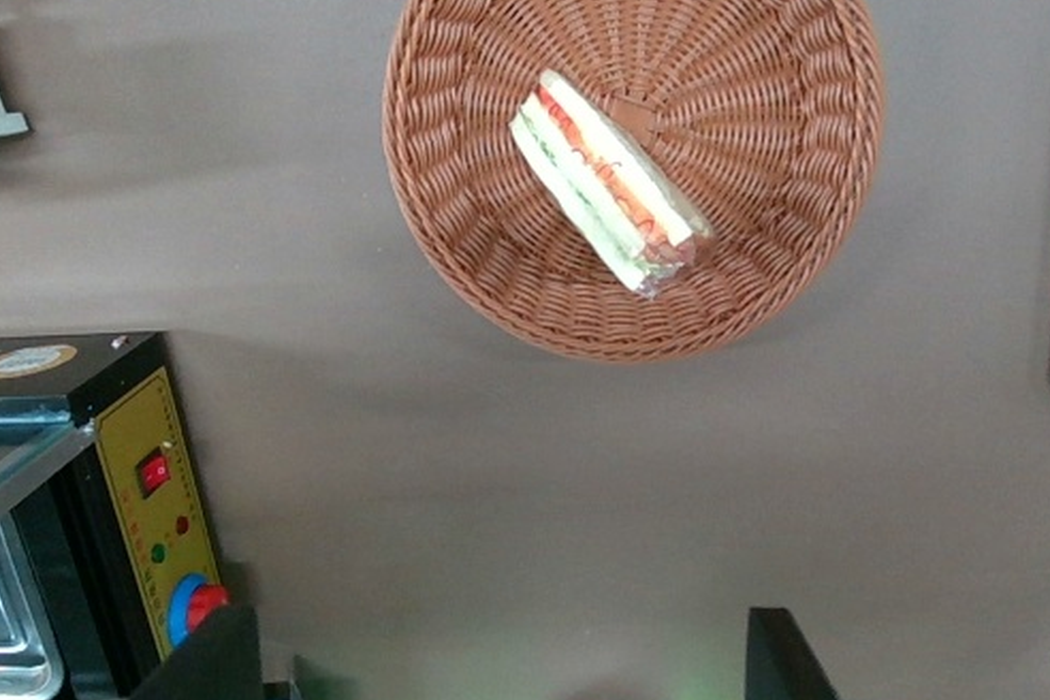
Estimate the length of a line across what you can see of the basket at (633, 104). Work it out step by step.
Actual size: about 28.7 cm
Endpoints: (385, 104), (880, 104)
Size in pixels = 880 - 385 = 495 px
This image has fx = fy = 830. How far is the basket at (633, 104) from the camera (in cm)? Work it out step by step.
Depth = focal length * actual size / size in pixels = 830 * 28.7 / 495 = 48.1 cm
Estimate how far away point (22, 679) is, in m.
0.586
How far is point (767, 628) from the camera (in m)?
0.135
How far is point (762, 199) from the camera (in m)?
0.537
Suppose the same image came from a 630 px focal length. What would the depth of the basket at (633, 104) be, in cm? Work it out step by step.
Depth = focal length * actual size / size in pixels = 630 * 28.7 / 495 = 36.5 cm
